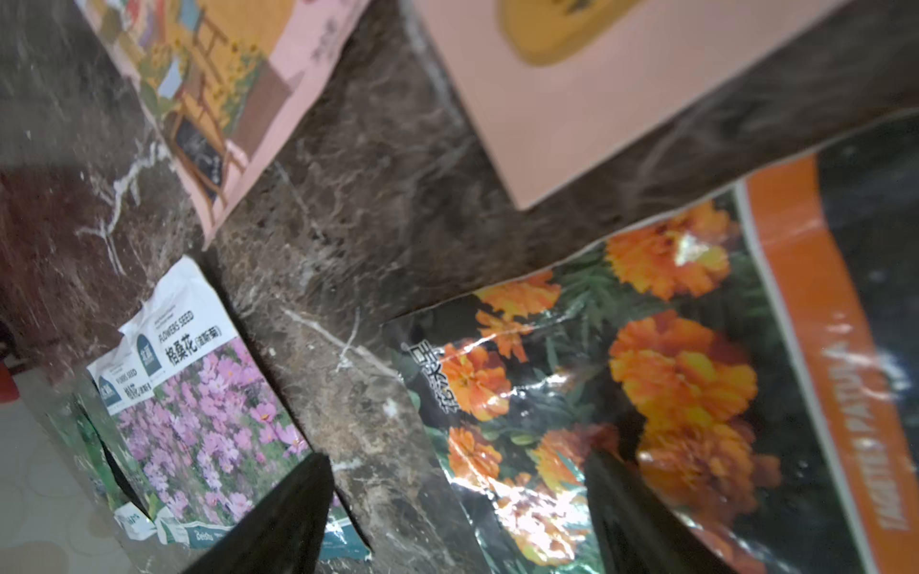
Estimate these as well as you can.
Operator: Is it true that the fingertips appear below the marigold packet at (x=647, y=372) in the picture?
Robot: yes
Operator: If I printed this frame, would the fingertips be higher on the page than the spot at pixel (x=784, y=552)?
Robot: yes
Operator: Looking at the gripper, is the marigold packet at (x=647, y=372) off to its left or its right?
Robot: right
